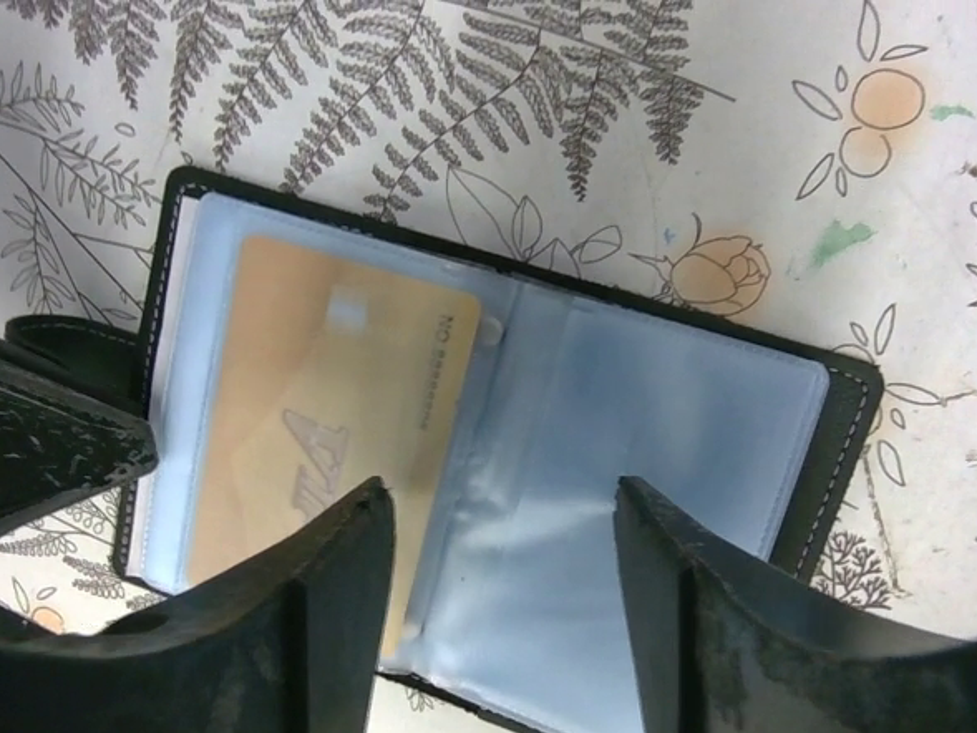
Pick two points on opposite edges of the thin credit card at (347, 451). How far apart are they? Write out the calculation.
True size ≈ 5.4 cm
Opposite edges: (211, 418), (439, 474)
Size in pixels = √((439 - 211)² + (474 - 418)²) = 235 px
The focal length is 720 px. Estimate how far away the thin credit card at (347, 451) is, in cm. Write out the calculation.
Distance = focal length × true size / size in pixels = 720 × 5.4 / 235 = 16.5 cm
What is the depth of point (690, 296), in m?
0.147
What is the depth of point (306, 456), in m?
0.159
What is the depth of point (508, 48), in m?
0.145
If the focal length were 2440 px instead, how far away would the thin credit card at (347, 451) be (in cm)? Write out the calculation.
Distance = focal length × true size / size in pixels = 2440 × 5.4 / 235 = 56.1 cm
